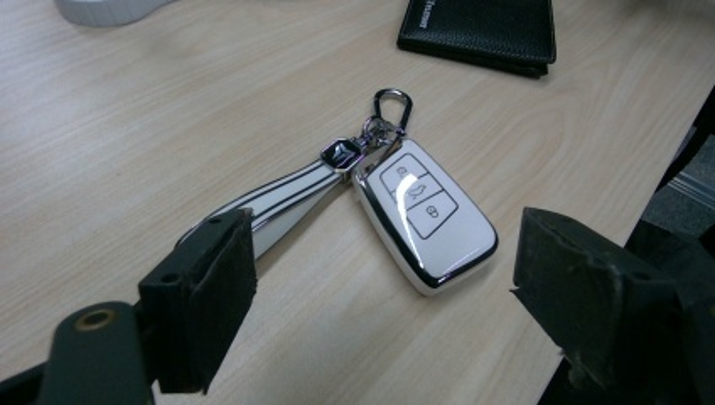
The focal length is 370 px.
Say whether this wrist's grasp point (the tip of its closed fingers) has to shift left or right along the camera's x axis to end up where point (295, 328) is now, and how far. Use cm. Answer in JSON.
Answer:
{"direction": "left", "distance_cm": 3.2}

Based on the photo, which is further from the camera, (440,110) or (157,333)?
(440,110)

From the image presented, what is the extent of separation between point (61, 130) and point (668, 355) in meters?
0.233

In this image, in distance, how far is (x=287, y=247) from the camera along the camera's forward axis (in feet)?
0.492

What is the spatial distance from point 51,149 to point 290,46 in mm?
140

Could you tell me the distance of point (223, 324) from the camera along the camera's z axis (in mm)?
77

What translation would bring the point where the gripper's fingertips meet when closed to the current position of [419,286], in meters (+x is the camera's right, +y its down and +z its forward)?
(0.014, 0.024, 0.024)

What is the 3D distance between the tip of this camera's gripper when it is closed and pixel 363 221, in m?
0.048

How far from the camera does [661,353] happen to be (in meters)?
0.061

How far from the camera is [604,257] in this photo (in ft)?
0.224

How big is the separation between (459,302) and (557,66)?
0.635ft

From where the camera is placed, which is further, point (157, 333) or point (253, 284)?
point (253, 284)

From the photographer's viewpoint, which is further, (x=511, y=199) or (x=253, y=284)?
(x=511, y=199)

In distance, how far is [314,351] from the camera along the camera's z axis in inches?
5.02

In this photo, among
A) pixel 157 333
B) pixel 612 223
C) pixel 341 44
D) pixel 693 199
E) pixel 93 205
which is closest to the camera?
pixel 157 333

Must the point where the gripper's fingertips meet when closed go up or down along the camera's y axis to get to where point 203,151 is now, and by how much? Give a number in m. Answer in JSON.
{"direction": "up", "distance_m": 0.032}

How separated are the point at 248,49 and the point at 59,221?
139 mm

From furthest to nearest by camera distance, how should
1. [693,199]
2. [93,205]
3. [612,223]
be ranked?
[693,199] > [612,223] > [93,205]

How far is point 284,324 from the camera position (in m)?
0.132

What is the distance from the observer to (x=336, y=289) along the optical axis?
14.1 centimetres

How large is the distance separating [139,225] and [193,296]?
104 mm

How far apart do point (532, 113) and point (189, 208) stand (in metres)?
0.193

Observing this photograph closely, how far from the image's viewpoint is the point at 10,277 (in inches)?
5.20

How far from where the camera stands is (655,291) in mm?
61

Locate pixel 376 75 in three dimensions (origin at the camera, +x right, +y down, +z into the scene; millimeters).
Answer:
(12, -78, 223)

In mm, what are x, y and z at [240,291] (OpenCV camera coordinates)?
(-28, 21, 86)

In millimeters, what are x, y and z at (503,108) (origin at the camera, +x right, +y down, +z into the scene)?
(86, -56, 216)
